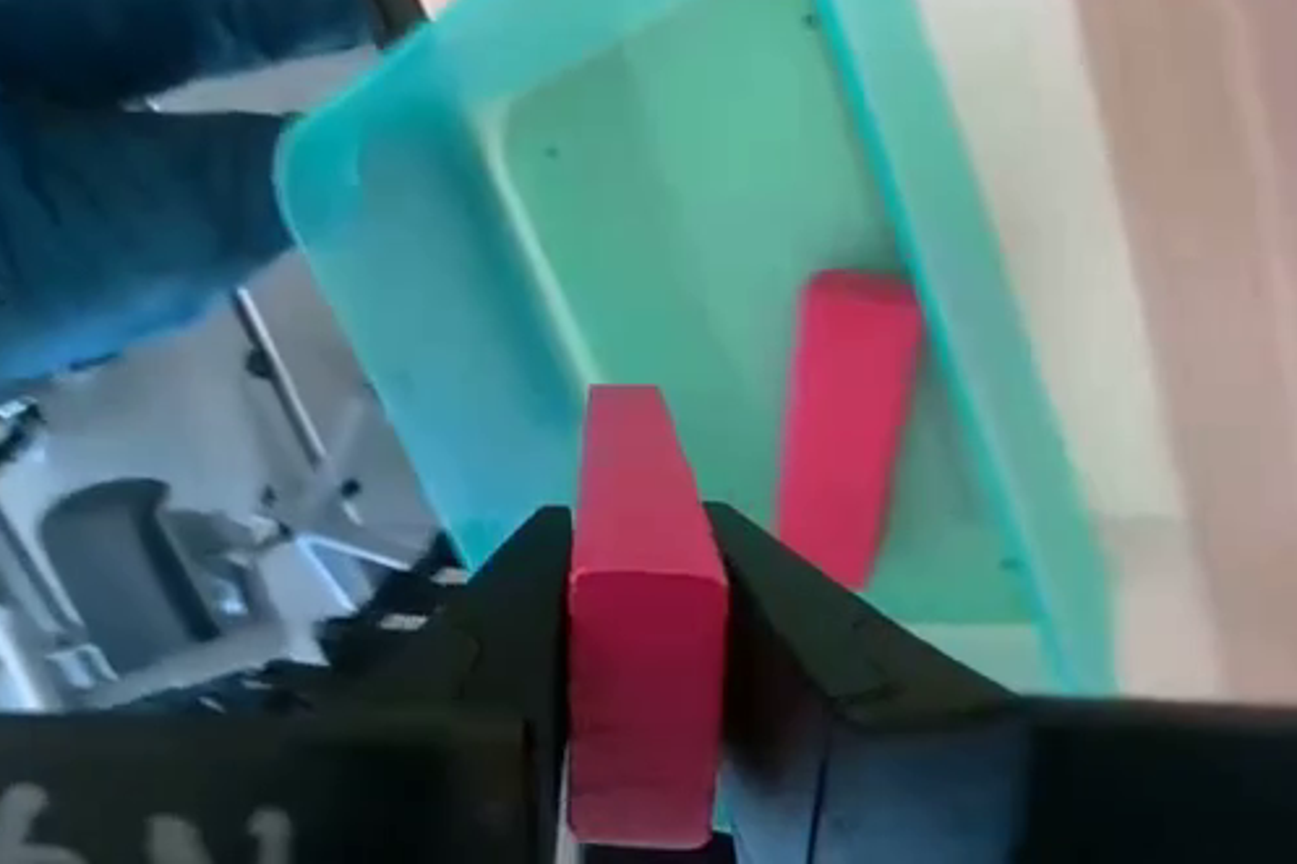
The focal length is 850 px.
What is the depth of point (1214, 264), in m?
0.151
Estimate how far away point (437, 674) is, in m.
0.063
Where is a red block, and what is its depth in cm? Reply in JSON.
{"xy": [640, 609], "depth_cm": 7.5}
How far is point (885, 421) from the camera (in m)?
0.187
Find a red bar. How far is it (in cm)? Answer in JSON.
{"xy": [852, 447], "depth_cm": 19.3}
